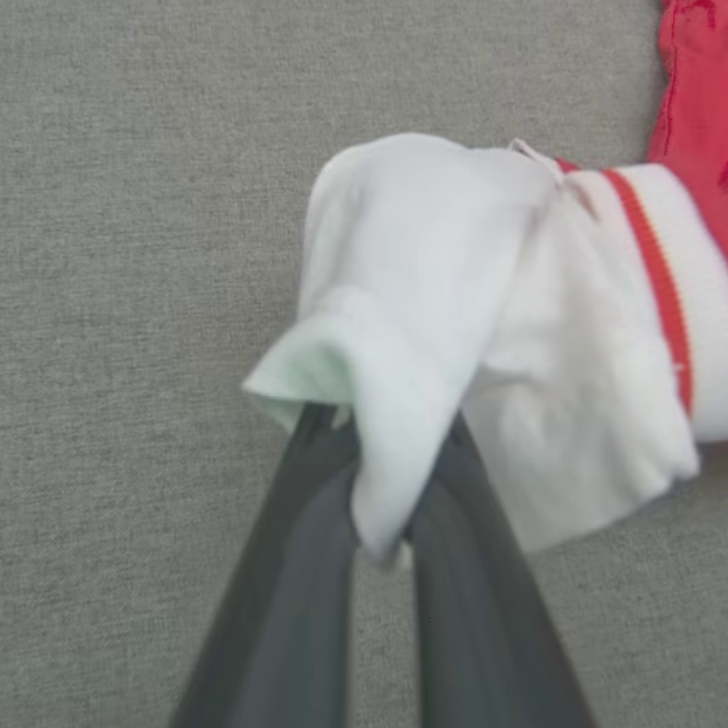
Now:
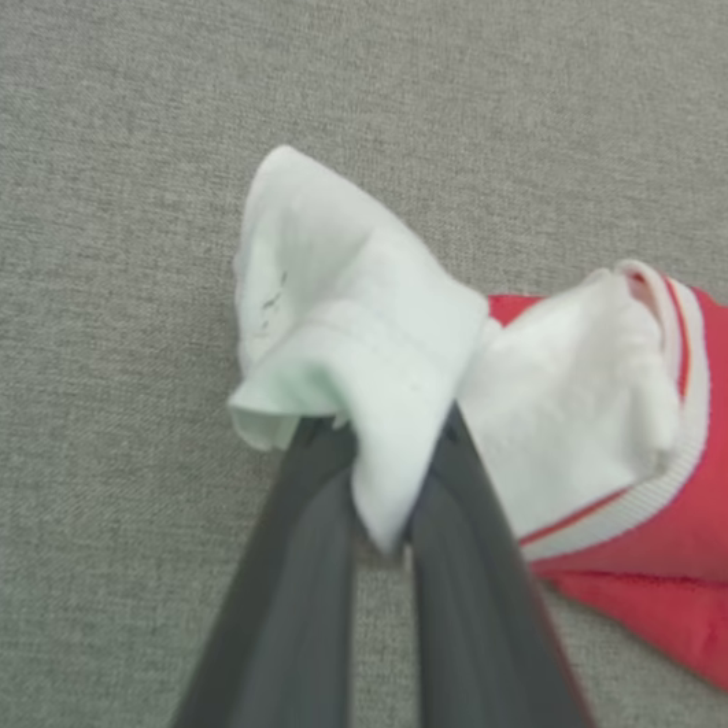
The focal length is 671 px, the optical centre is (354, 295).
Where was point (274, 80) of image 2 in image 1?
[221, 282]
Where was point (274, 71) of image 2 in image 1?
[219, 273]
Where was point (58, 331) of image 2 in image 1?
[97, 581]
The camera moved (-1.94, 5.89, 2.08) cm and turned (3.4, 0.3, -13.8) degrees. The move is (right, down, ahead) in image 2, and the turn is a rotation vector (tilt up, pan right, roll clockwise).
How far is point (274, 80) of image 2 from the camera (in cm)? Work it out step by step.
In image 1: (221, 282)
Lens distortion: small
Without the rotation = (221, 282) rotated by (-3.4, -0.3, 13.8) degrees = (220, 290)
Parallax in y = 290 − 80 = 210 px
Pixels from centre = 290 − 295 = -5 px
Depth = (focal length × move down − pixels from centre × move ahead) ÷ parallax = (671 × 5.89 − (-5) × 2.08) ÷ 210 = (3952.19 − (-10.4)) ÷ 210 = 3962.59 ÷ 210 = 18.9 cm
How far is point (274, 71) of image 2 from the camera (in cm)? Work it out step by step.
In image 1: (219, 273)
Lens distortion: small
Without the rotation = (219, 273) rotated by (-3.4, -0.3, 13.8) degrees = (220, 280)
Parallax in y = 280 − 71 = 209 px
Pixels from centre = 280 − 295 = -15 px
Depth = (focal length × move down − pixels from centre × move ahead) ÷ parallax = (671 × 5.89 − (-15) × 2.08) ÷ 209 = (3952.19 − (-31.2)) ÷ 209 = 3983.39 ÷ 209 = 19.1 cm
